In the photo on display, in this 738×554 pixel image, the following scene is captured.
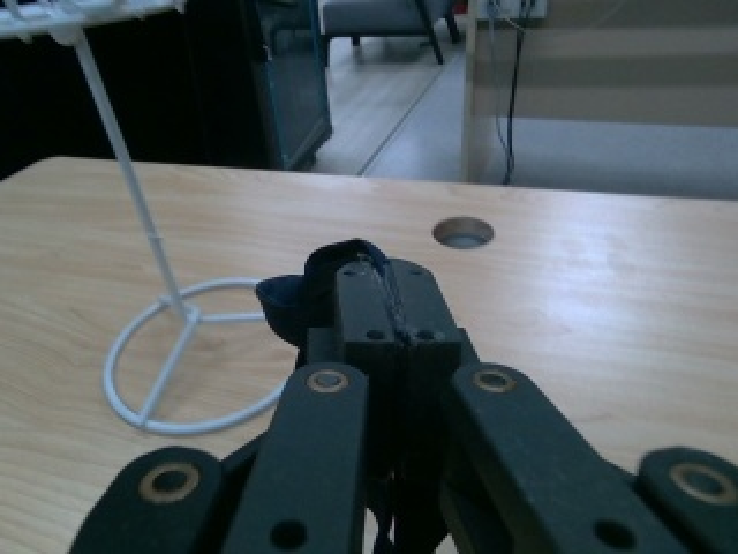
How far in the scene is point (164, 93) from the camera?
1322 millimetres

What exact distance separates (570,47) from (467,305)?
1197 millimetres

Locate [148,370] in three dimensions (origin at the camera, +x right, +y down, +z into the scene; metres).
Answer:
(-0.141, 0.060, 0.312)

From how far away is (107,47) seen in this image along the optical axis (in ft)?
3.94

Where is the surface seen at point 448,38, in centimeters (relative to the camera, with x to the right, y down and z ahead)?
(54.0, -163.4, 345.1)

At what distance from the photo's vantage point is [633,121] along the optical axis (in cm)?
136.4

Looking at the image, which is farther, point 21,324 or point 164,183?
point 164,183

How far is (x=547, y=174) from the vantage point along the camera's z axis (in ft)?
6.00

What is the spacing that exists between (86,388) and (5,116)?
3.626ft

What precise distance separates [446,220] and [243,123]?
120.9 cm

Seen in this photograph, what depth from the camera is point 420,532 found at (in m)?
0.09

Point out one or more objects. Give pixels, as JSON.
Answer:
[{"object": "strap", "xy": [330, 268]}]

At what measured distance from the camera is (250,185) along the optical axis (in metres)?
0.51

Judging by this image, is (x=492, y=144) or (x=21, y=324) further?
(x=492, y=144)

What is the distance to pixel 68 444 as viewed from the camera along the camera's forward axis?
0.27 m

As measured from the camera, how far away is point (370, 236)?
41.8 centimetres

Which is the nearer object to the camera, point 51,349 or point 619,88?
point 51,349

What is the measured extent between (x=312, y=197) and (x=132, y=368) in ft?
0.77
